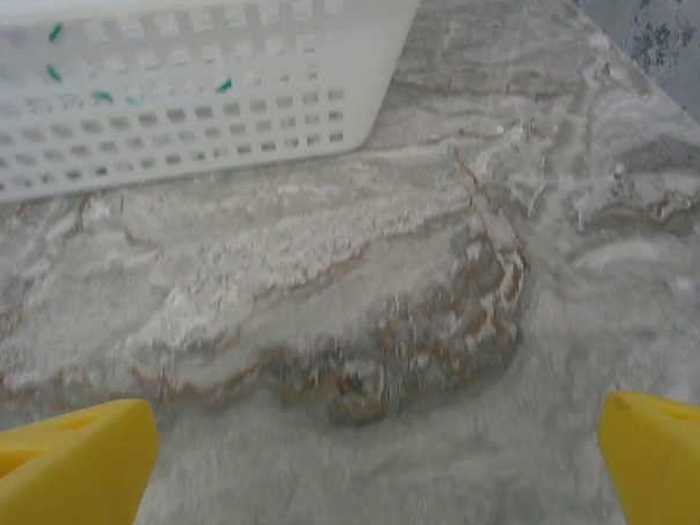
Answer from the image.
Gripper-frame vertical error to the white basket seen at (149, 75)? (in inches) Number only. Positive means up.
2.3
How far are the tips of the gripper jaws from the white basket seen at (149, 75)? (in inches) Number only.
5.2
